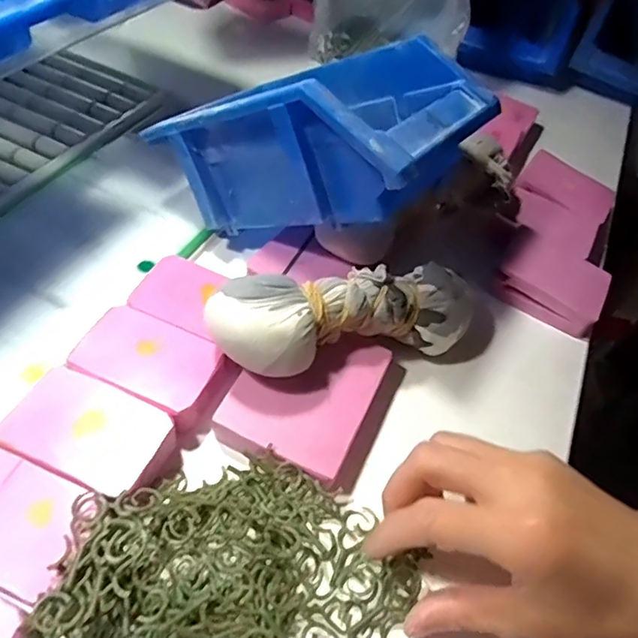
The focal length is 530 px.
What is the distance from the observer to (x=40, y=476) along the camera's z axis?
9.24 inches

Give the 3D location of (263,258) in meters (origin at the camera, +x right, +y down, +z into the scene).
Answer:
(-0.036, -0.039, 0.341)

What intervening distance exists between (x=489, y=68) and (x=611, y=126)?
150 millimetres

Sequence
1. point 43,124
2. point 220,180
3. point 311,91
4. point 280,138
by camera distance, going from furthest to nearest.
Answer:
point 43,124 → point 220,180 → point 280,138 → point 311,91

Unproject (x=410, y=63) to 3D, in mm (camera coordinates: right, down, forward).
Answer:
(56, -156, 326)

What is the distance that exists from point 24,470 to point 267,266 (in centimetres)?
17.2

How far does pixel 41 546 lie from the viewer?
0.711 ft

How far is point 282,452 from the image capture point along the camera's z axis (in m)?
0.259

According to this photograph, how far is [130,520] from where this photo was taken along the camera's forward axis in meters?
0.221

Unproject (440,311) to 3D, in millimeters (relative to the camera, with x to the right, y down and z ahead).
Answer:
(69, -4, 302)

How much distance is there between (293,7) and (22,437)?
0.584m

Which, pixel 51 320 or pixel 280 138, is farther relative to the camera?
pixel 51 320

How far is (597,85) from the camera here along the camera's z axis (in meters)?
0.575

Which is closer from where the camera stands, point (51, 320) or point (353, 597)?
point (353, 597)

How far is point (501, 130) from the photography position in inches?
18.88

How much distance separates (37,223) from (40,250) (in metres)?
0.027

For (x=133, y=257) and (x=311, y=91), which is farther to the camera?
(x=133, y=257)

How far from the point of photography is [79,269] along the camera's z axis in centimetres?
33.0

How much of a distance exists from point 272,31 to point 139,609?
0.593 metres

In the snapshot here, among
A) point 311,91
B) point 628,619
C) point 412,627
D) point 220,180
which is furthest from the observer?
point 220,180

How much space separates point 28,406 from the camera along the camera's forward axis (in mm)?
253

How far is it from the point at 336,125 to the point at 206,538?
7.70 inches

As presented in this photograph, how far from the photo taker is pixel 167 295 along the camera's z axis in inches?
12.03
